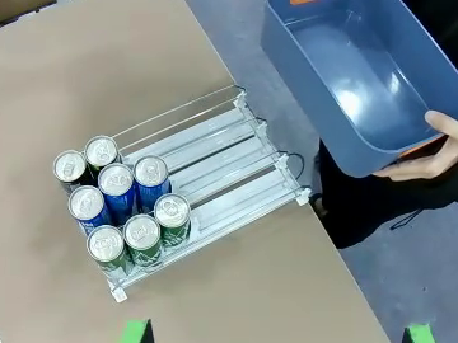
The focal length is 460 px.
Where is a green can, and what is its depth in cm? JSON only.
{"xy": [140, 233], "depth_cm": 61.6}
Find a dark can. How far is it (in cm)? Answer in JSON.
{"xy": [152, 179], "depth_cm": 64.7}
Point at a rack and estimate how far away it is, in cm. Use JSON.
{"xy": [228, 170], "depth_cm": 82.4}
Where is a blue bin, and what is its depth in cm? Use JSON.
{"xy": [355, 59], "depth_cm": 66.9}
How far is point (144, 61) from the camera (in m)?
0.882
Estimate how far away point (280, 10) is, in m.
0.630
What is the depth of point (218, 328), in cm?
72.6
